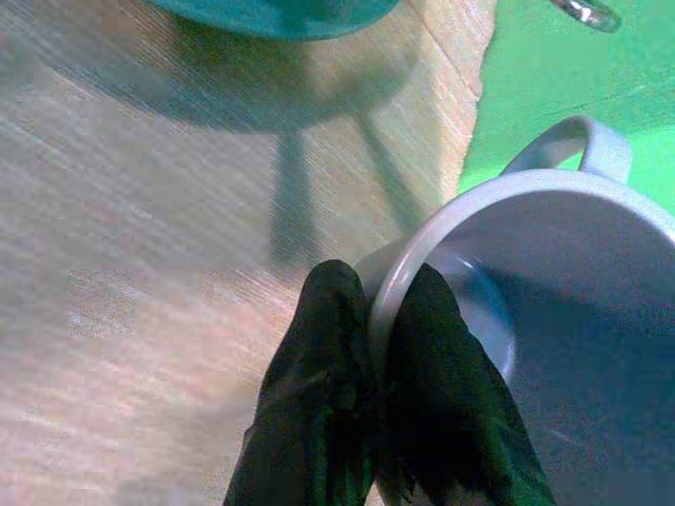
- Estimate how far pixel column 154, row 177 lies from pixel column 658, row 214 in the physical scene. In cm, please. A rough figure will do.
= 12
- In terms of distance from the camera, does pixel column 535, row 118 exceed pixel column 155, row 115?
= Yes.
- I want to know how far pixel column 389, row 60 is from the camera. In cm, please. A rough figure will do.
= 19
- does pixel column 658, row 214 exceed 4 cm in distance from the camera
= Yes.
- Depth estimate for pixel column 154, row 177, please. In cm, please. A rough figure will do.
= 12
